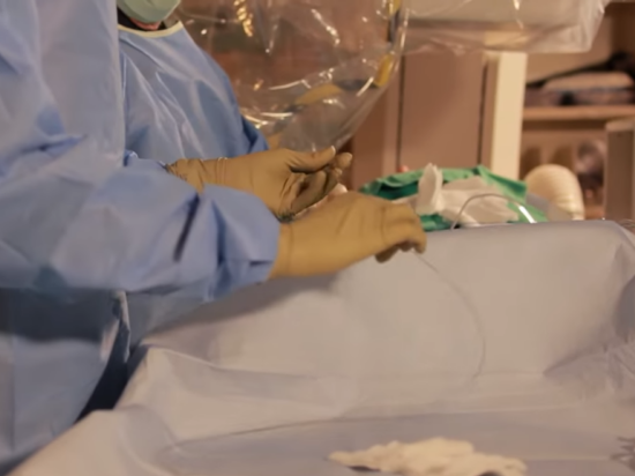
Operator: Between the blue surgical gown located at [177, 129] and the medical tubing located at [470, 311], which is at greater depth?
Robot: The blue surgical gown
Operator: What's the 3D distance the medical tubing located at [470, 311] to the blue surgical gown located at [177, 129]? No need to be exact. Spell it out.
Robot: Forty-six centimetres
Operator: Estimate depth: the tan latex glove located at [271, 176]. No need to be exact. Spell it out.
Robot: One hundred fifty centimetres
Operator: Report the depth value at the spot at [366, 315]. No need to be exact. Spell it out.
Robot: One hundred forty-one centimetres
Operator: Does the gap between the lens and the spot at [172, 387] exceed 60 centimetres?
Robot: Yep
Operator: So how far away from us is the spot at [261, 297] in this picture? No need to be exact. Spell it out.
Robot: One hundred thirty-nine centimetres
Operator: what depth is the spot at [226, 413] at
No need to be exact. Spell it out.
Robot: One hundred thirty-two centimetres
